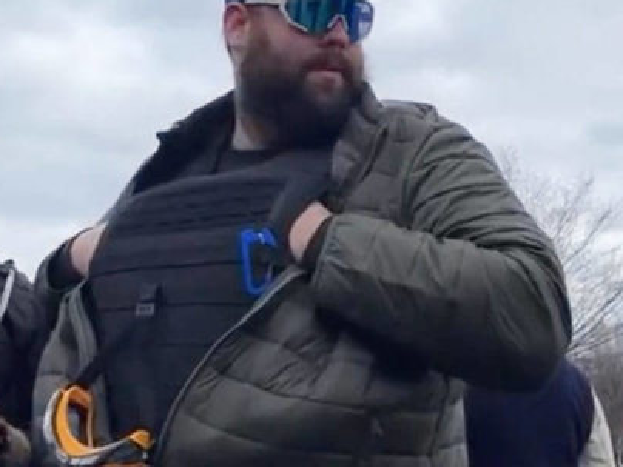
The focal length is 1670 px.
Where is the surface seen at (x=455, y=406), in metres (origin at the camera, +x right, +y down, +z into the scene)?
(0.28, 0.34, 3.28)

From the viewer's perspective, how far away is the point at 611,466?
6293mm

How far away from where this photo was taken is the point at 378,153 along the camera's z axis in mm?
3319

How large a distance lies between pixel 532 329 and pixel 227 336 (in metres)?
0.56

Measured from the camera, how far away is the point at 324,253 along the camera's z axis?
3.01 metres

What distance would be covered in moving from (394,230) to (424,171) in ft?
0.86

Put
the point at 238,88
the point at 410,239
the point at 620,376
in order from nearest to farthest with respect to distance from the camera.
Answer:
the point at 410,239
the point at 238,88
the point at 620,376

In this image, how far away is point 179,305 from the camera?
3.25 meters

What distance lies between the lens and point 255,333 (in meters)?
3.10

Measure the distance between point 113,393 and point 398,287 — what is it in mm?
701

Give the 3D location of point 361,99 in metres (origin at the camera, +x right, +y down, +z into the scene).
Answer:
(0.10, -0.27, 3.41)

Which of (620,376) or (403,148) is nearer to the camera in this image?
(403,148)

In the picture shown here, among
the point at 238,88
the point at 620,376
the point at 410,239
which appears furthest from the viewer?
the point at 620,376

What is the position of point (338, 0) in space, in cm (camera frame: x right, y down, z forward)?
(6, -48, 343)

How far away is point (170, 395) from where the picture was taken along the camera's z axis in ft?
10.6

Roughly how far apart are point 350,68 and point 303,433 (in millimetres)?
824

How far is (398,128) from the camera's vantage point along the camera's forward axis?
3328mm

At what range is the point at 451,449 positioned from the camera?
10.6 feet

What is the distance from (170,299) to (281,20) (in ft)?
2.08

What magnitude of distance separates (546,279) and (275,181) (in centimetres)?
58

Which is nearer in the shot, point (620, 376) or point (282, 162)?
point (282, 162)

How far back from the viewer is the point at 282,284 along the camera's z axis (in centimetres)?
308

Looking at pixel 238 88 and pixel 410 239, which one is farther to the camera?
pixel 238 88
